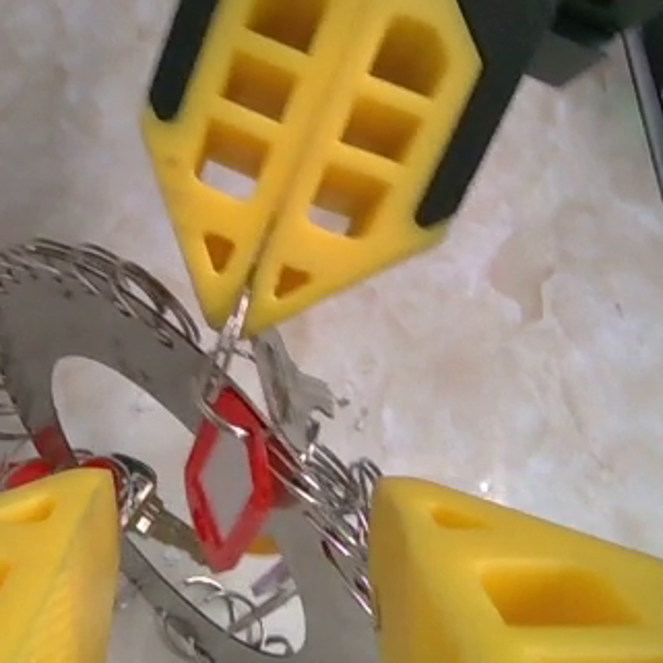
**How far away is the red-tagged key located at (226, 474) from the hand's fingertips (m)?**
0.048

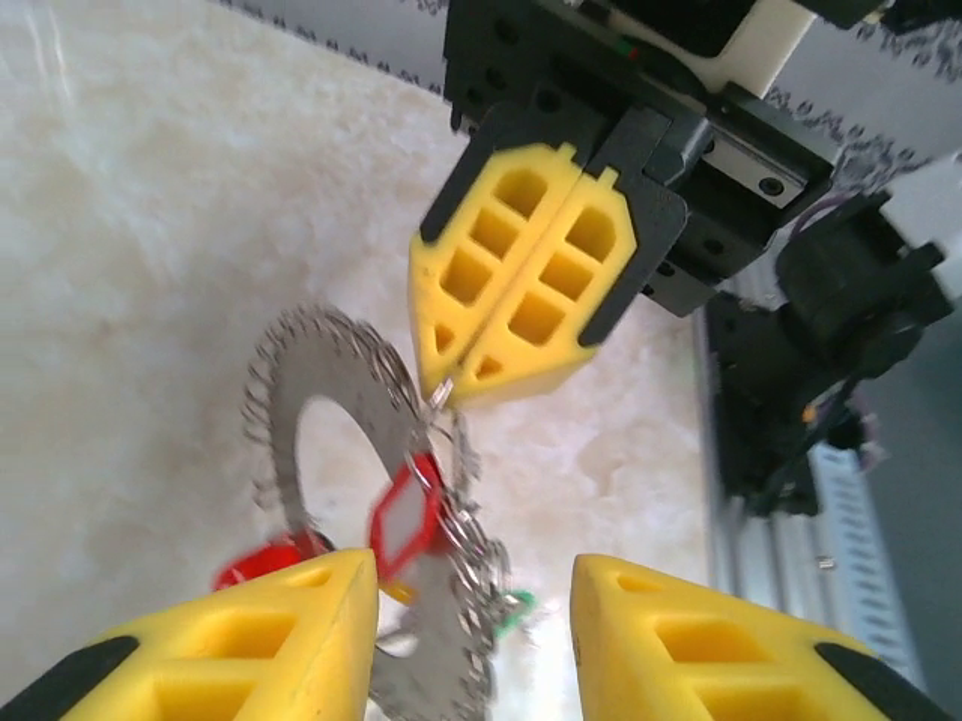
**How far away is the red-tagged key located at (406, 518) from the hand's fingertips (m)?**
0.049

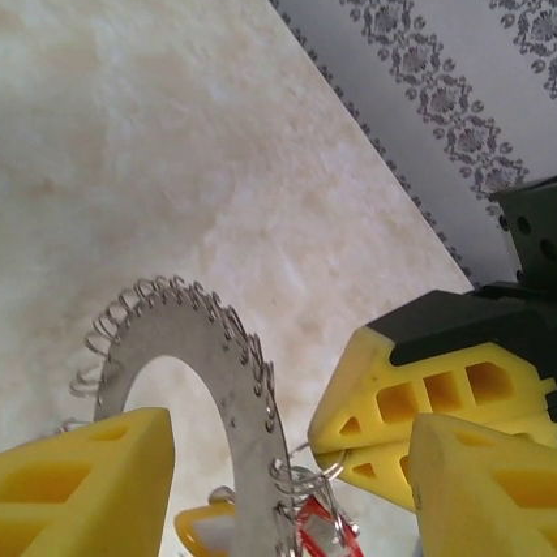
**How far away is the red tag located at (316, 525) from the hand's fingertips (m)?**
0.071

